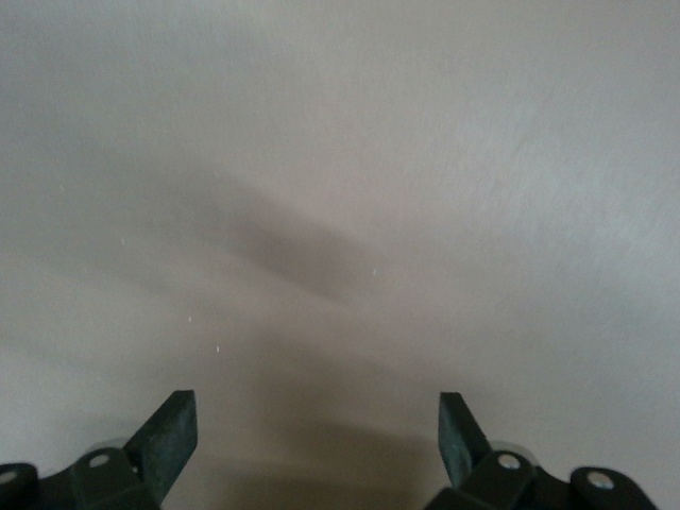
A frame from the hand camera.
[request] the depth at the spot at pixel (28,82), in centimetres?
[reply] That's 21.0cm.
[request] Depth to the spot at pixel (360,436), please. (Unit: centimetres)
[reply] That's 27.7cm.
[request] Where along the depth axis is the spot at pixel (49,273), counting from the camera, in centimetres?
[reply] The spot at pixel (49,273) sits about 24.4cm away.
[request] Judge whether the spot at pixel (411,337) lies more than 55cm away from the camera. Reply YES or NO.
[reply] NO
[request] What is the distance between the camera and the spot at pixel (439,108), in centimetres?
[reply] Approximately 20.9cm.
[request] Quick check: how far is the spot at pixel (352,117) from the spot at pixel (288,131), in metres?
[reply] Roughly 0.034m in a straight line.
